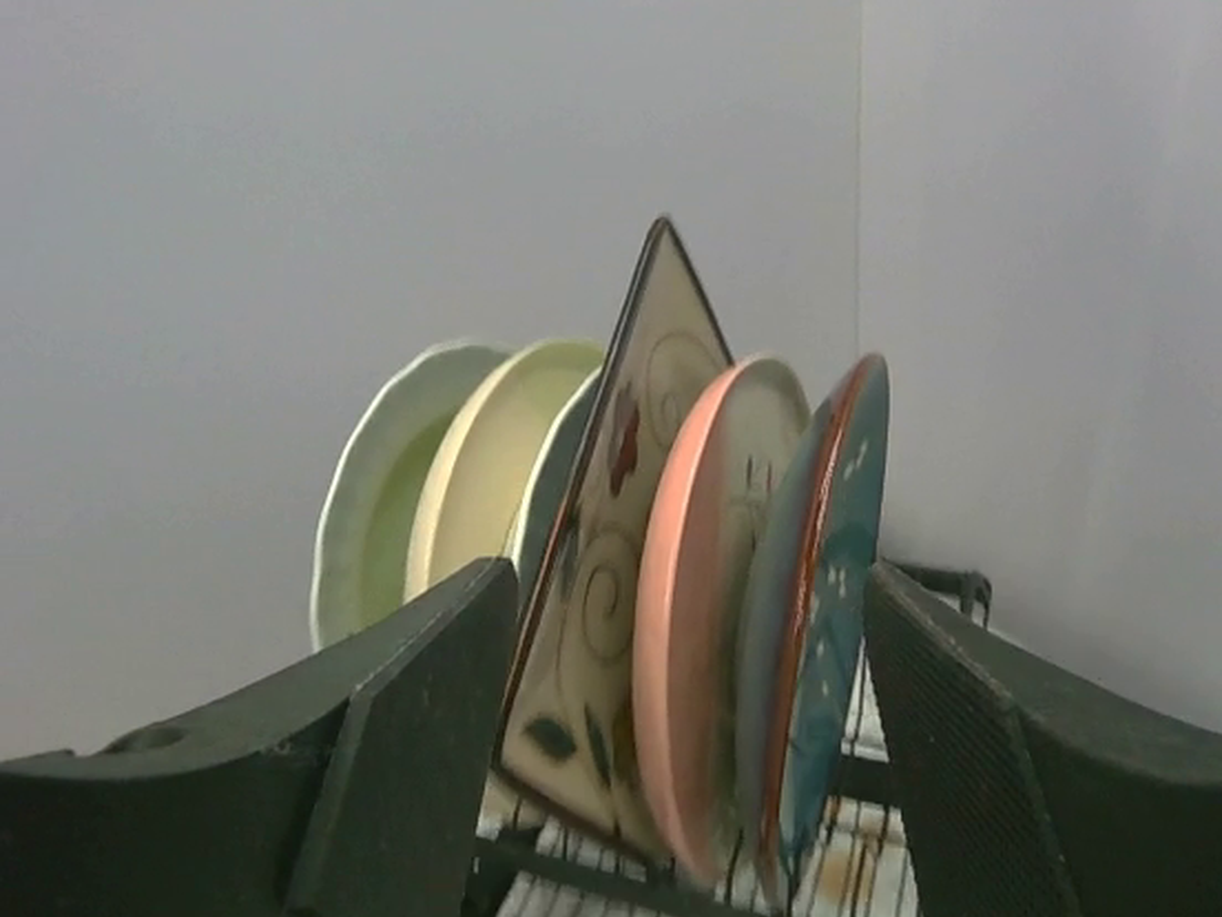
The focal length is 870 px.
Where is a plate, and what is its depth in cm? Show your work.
Location: (731, 455)
Edges: (665, 837), (747, 361)
Span in pixels = √((747 - 665)² + (837 - 361)²) = 483 px
Physical span ≈ 17.1 cm
Depth = focal length × physical span / span in pixels = 870 × 17.1 / 483 = 30.8 cm
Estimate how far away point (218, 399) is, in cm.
45.7
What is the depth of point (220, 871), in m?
0.06
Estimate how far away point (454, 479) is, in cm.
30.6
